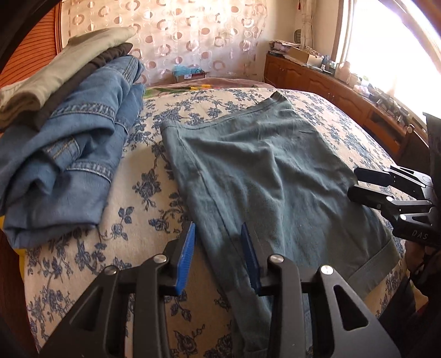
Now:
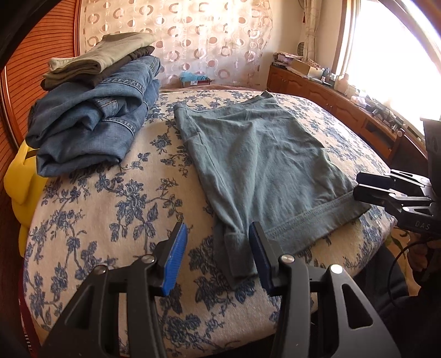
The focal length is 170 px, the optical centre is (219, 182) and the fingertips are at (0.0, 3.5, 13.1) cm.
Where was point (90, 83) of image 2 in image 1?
[33, 125]
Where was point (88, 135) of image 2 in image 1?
[49, 197]
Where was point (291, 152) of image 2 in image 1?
[320, 189]
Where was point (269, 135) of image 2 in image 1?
[292, 165]
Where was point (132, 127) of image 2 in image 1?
[105, 169]
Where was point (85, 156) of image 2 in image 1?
[53, 226]
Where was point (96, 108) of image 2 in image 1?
[48, 161]
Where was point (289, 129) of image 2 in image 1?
[314, 152]
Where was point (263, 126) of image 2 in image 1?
[283, 150]
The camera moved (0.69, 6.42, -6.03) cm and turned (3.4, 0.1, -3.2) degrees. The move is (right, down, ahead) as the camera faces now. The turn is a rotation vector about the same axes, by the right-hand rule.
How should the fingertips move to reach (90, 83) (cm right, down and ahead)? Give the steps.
In image 1: (33, 125)
Lens distortion: too large to triangulate
Depth ≈ 12.5 cm
Right of the camera ≈ -14.6 cm
Down from the camera ≈ -11.3 cm
From the fingertips = (right, down, depth) − fingertips = (-14.6, -11.3, 12.5) − (0.0, 3.5, 13.1) = (-14.6, -14.8, -0.6) cm
Is that point where the fingertips would close? no
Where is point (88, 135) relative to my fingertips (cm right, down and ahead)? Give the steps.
In image 1: (49, 197)
Lens distortion: too large to triangulate
Depth ≈ 14.4 cm
Right of the camera ≈ -14.8 cm
Down from the camera ≈ -5.4 cm
From the fingertips = (right, down, depth) − fingertips = (-14.8, -5.4, 14.4) − (0.0, 3.5, 13.1) = (-14.8, -8.9, 1.3) cm
Is that point where the fingertips would close? no
